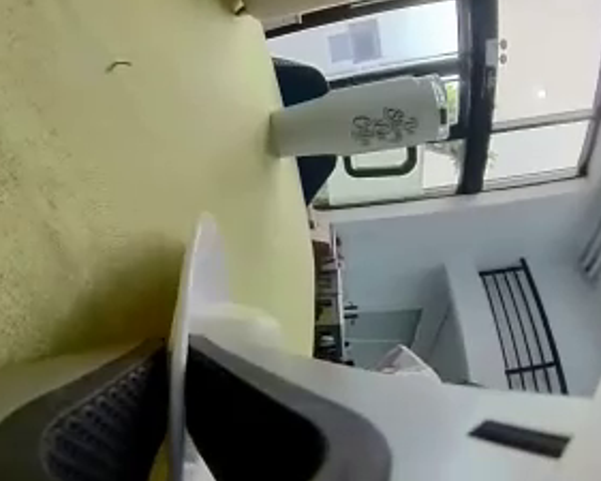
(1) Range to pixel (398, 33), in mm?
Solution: around 3014 mm
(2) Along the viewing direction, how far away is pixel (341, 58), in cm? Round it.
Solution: around 319 cm
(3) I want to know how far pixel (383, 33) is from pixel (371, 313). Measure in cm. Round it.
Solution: around 458 cm
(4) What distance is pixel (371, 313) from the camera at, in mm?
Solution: around 6185 mm
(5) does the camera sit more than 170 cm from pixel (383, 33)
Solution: yes
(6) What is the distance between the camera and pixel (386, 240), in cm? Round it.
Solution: around 480 cm
